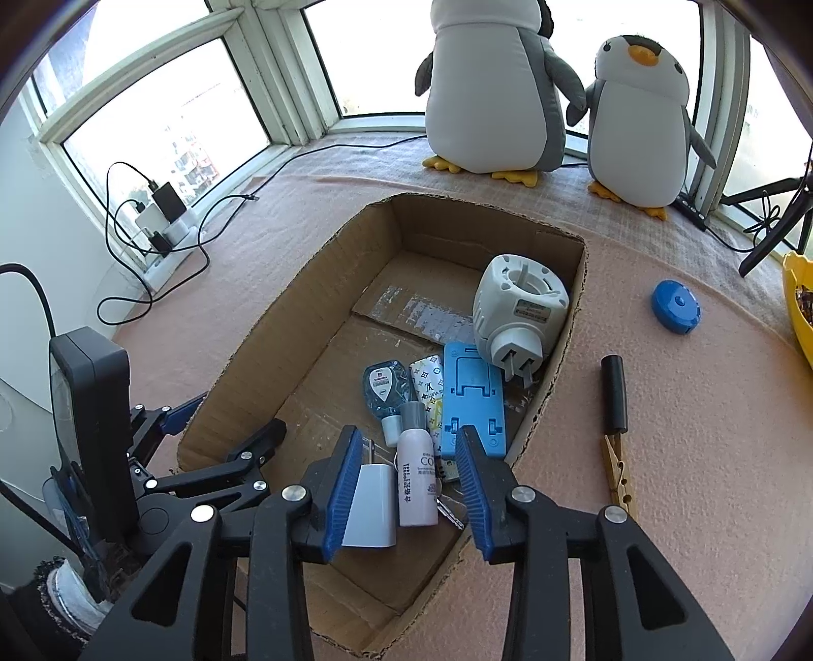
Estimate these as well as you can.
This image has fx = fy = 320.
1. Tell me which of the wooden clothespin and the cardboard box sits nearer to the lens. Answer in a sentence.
The wooden clothespin sits closer.
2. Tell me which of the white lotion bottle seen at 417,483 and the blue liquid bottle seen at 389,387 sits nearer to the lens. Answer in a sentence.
The white lotion bottle sits closer.
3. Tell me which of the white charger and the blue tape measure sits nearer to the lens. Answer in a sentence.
The white charger sits closer.
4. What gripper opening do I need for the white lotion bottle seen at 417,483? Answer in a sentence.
I'd put it at 2.0 cm.
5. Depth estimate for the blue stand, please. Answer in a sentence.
The blue stand sits about 17.9 cm away.
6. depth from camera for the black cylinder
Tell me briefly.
Estimated at 16.5 cm.
